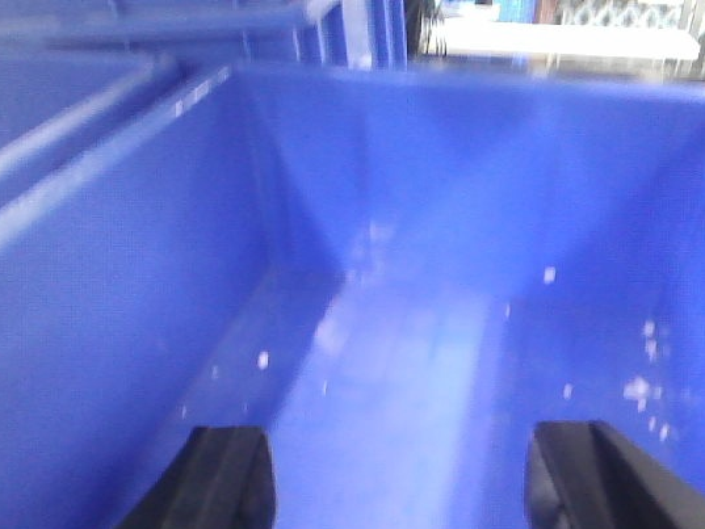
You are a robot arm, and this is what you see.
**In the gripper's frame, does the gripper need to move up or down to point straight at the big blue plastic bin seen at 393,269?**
Down.

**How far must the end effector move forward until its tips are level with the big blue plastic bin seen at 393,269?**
Approximately 38.4 centimeters.

